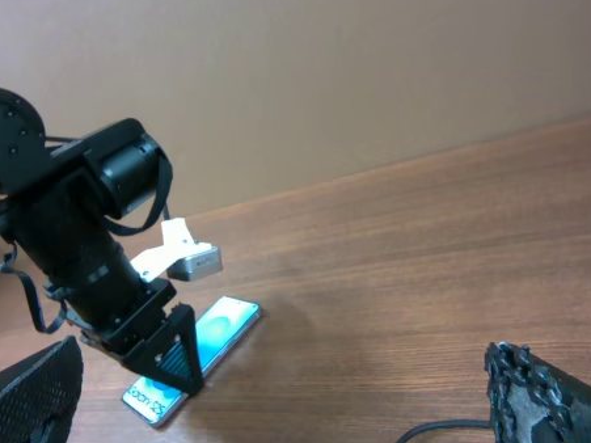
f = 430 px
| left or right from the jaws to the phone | left |
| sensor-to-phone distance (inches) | 14.7 |
